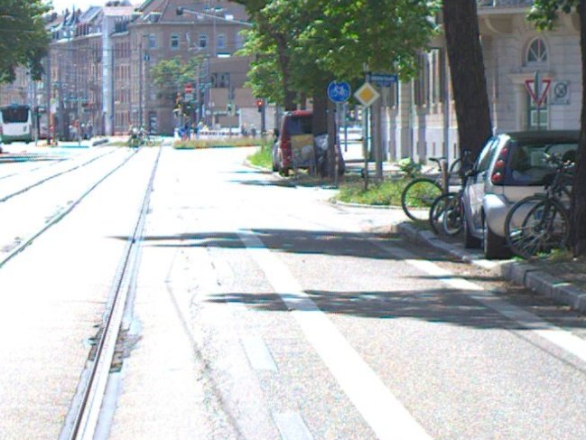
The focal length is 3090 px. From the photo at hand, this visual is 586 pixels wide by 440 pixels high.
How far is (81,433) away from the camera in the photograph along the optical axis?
14.9 meters

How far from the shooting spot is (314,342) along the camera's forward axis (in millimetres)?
20367

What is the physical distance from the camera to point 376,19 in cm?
6740

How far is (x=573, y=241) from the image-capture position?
1302 inches

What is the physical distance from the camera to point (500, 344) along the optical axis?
20659mm

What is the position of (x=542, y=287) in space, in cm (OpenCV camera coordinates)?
(221, 60, 2759)

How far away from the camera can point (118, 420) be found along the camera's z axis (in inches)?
619

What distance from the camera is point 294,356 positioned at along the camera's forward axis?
761 inches

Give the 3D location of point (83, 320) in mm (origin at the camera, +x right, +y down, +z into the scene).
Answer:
(-1548, 735, 22877)

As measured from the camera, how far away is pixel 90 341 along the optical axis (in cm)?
2071

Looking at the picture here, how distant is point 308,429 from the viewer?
14950 millimetres
